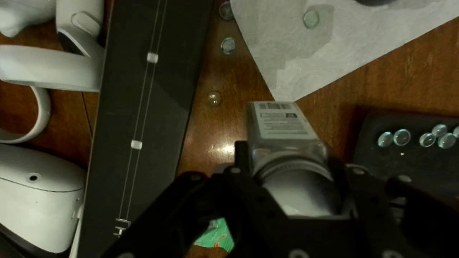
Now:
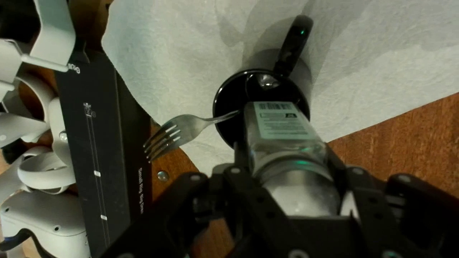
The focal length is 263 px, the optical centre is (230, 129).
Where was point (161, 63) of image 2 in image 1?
out of view
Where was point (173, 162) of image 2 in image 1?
[232, 77]
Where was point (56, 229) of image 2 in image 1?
[32, 178]
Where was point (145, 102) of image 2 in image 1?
out of view
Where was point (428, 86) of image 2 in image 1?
out of view
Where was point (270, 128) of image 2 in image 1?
moved
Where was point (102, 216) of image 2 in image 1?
[132, 144]
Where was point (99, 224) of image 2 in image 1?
[121, 162]
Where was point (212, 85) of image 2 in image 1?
out of view
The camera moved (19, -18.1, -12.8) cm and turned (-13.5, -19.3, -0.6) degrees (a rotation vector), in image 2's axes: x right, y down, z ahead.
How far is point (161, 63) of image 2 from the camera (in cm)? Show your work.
Same point in image 1: out of view, so can't triangulate
Depth by eye ≈ 32.5 cm
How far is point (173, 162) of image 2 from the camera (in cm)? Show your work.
Same point in image 1: (232, 77)
Lens distortion: small
Corrected for the turn = (232, 77) rotated by (13.5, 19.3, 0.6) degrees = (330, 2)
Disparity in y = 2 − 162 = -160 px
Pixels from centre = 2 − 129 = -127 px
Depth = (focal length × move down − pixels from centre × move ahead) ÷ disparity = (263 × (-18.1) − (-127) × (-12.8)) ÷ (-160) = (-4760.3 − 1625.6) ÷ (-160) = -6385.9 ÷ (-160) = 39.9 cm
